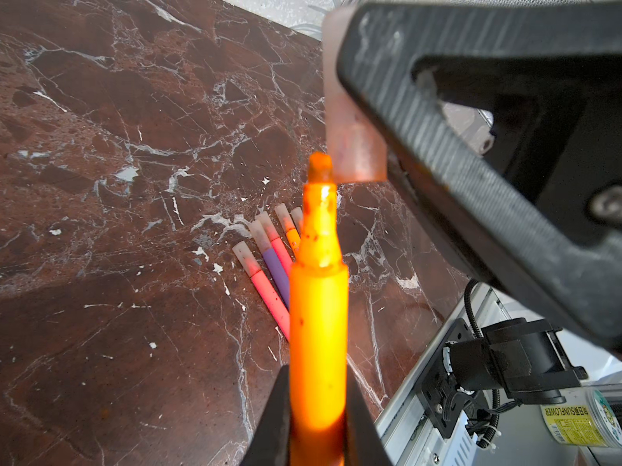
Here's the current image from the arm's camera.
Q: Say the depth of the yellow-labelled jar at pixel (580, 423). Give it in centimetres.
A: Around 45 cm.
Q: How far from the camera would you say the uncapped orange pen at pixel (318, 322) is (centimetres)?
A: Somewhere near 6 cm.
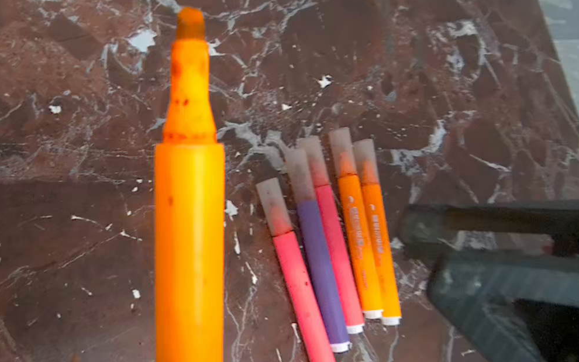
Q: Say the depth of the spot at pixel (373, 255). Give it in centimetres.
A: Around 32 cm.
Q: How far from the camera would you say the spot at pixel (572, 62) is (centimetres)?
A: Somewhere near 67 cm.
